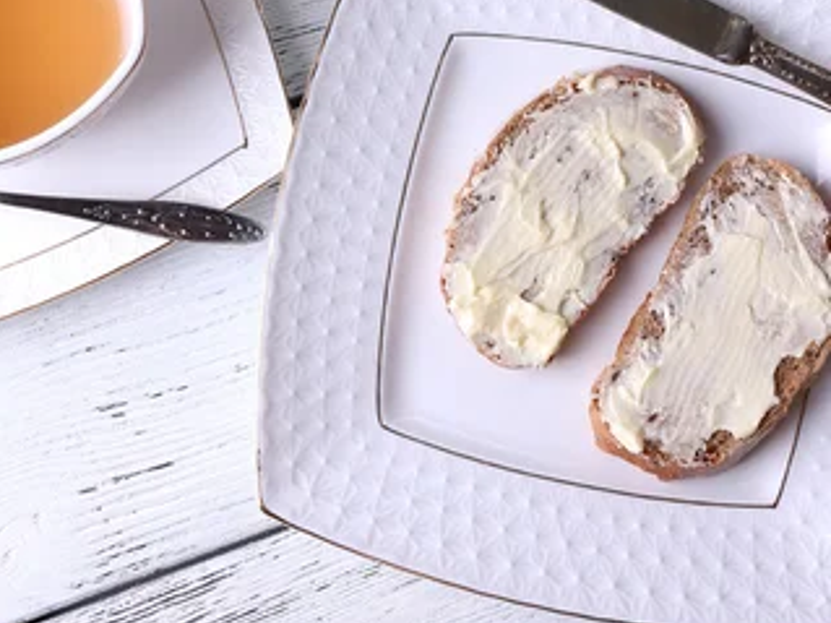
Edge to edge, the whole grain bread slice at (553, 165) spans 5.3 centimetres.
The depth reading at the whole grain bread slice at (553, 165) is 78.3 centimetres.
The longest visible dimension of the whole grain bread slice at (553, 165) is 9.9 centimetres.
